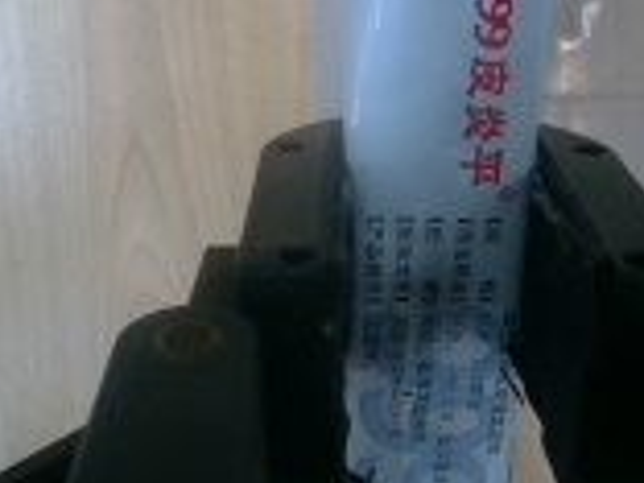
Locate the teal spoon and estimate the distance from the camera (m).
There isn't a teal spoon in this view.
Guess how far the point at (518, 361) is from the lens. I need it in m.
About 0.094 metres.
